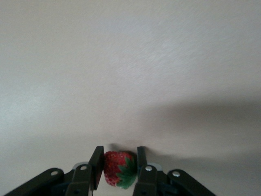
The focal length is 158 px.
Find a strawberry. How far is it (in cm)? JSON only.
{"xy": [118, 168], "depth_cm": 14.4}
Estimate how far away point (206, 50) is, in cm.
12.5
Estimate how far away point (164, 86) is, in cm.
13.9
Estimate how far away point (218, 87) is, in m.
0.124
